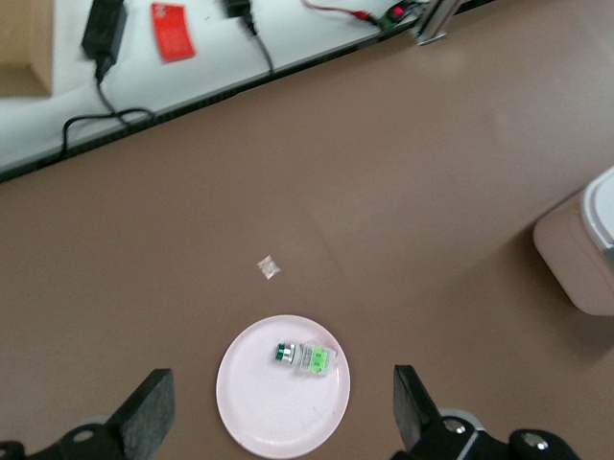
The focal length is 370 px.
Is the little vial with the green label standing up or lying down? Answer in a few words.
lying on its side
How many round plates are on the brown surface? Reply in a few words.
one plate
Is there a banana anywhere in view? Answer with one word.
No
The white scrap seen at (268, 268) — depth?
56.5 cm.
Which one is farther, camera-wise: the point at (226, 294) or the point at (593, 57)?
The point at (593, 57).
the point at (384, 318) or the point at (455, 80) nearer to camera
The point at (384, 318).
